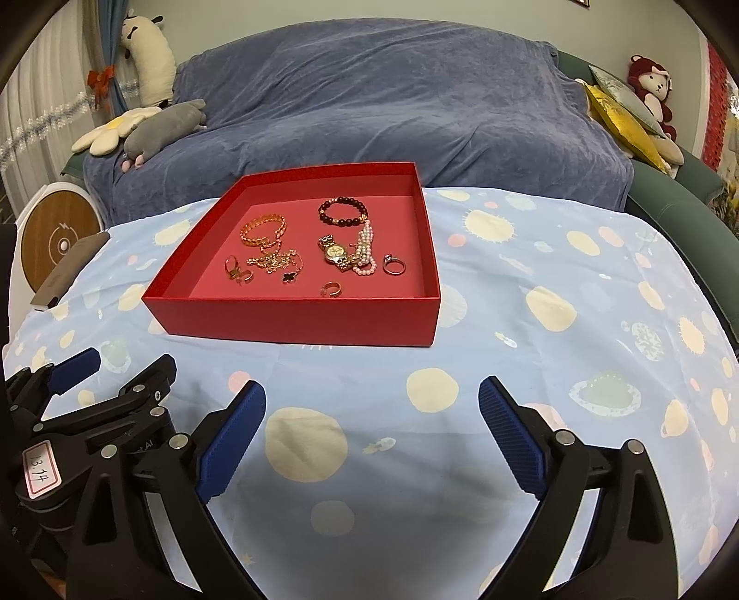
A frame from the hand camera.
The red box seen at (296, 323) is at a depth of 0.19 metres.
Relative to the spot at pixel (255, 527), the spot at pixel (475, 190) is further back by 0.27 metres.
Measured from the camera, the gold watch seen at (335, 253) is 0.27 metres away.
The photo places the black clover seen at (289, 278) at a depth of 0.26 metres.
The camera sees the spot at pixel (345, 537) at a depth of 0.11 metres.
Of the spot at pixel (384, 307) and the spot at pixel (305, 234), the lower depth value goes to the spot at pixel (384, 307).
